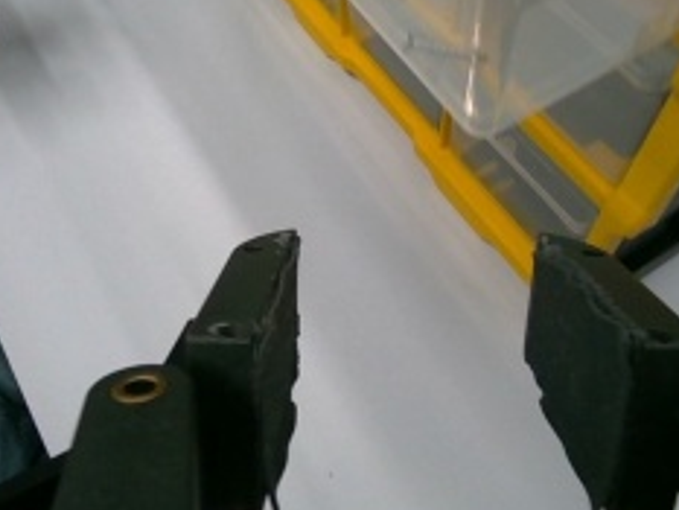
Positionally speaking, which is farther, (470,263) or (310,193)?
(310,193)

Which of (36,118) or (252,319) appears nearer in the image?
(252,319)

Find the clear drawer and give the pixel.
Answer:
(523, 1)

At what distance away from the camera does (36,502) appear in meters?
0.066

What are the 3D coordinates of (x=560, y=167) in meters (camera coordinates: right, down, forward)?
(0.100, -0.040, 0.282)

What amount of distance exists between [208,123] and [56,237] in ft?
0.429

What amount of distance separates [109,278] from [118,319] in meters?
0.031

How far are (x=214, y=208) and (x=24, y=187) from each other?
0.142m

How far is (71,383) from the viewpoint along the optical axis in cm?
37.7

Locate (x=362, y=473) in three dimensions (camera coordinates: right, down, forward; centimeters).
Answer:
(1.2, 11.5, 33.7)

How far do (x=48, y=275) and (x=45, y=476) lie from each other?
383 mm

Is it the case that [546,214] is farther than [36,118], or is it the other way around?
[36,118]

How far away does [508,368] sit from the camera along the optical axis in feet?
1.163

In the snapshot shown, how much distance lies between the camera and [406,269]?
0.390m

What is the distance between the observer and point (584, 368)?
8.3cm

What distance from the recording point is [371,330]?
0.373m

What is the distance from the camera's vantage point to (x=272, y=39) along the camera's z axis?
497 mm

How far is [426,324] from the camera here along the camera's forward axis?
37.2 cm
